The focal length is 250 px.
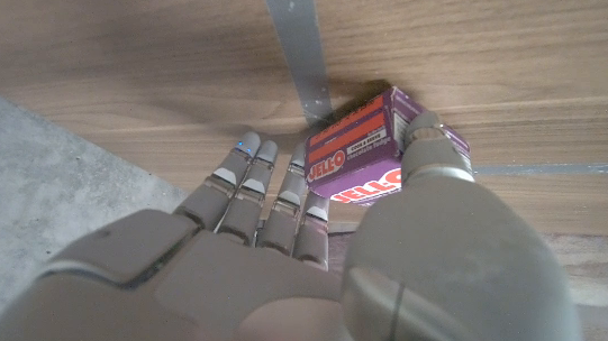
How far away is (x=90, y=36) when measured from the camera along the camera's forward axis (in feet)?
0.39

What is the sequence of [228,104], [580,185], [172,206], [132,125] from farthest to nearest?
[172,206], [580,185], [132,125], [228,104]

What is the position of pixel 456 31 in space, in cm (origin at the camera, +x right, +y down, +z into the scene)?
(6.1, -5.1, 10.9)

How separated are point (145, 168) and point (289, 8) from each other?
26.5cm

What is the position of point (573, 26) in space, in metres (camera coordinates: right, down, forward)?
(0.102, -0.050, 0.106)

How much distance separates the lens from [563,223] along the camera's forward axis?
1.172ft

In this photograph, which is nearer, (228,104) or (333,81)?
(333,81)

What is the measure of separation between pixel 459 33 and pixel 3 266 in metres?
0.32

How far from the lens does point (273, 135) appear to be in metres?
0.19

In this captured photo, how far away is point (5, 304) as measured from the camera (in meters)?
0.17

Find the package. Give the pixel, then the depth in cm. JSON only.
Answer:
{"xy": [357, 163], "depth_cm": 12.2}

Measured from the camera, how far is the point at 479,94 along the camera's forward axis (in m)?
0.14

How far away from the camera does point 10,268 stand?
0.571ft

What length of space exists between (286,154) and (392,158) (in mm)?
125

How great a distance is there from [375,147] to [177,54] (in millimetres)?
107

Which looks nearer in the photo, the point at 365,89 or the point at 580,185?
the point at 365,89

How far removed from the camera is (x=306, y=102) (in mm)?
156

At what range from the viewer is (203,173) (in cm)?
28.5
